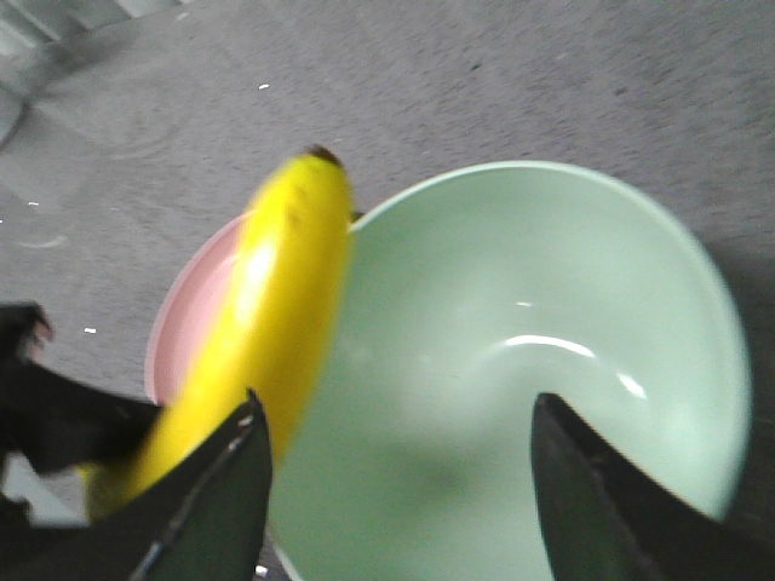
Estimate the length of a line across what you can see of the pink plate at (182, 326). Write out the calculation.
Real size ≈ 14.8 cm
Edges: (148, 392), (232, 219)
Size in pixels = √((232 − 148)² + (392 − 219)²) = 192 px
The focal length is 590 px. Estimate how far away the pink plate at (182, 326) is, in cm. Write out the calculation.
Depth = focal length × real size / size in pixels = 590 × 14.8 / 192 = 45.5 cm
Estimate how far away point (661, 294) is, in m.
0.221
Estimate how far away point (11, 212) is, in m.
0.869
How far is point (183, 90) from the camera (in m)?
0.762
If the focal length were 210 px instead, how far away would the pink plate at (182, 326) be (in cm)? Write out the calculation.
Depth = focal length × real size / size in pixels = 210 × 14.8 / 192 = 16.2 cm
